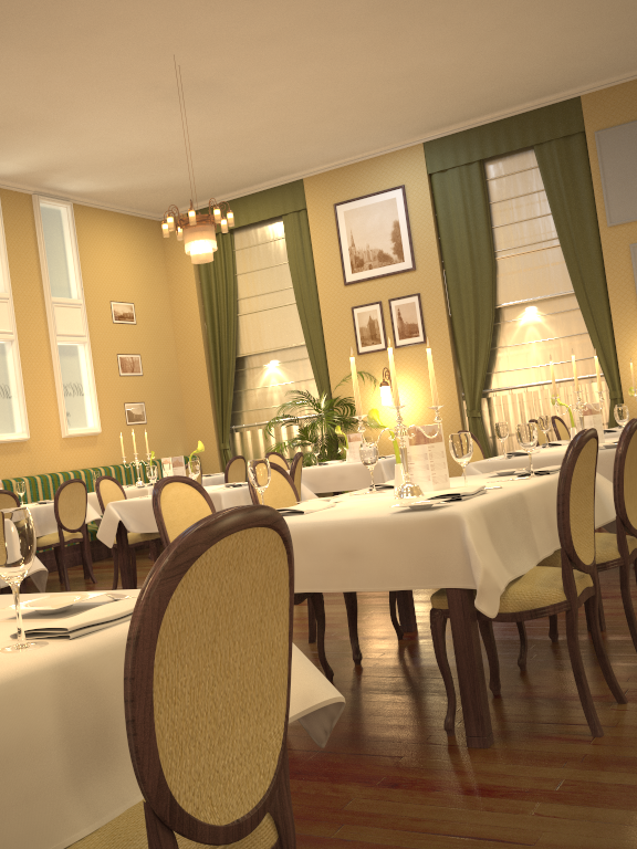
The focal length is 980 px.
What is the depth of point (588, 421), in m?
6.53
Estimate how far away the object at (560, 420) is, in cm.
661.3
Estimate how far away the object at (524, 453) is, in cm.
631.3
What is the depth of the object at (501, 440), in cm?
616.6
